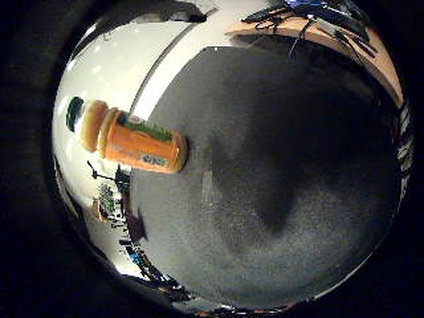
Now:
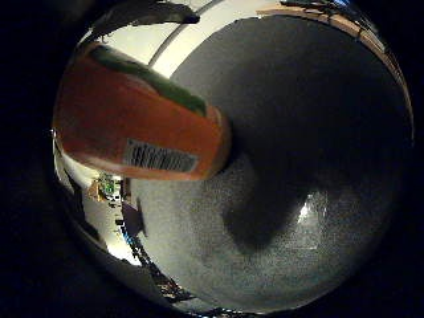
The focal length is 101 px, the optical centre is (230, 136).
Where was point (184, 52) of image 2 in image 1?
[166, 80]
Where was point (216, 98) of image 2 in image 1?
[179, 127]
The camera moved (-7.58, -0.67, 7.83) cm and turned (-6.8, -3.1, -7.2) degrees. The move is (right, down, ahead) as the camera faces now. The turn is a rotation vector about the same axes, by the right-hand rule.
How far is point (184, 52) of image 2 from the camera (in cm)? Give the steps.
Same point in image 1: (166, 80)
Lens distortion: too large to triangulate
Depth ≈ 39.4 cm
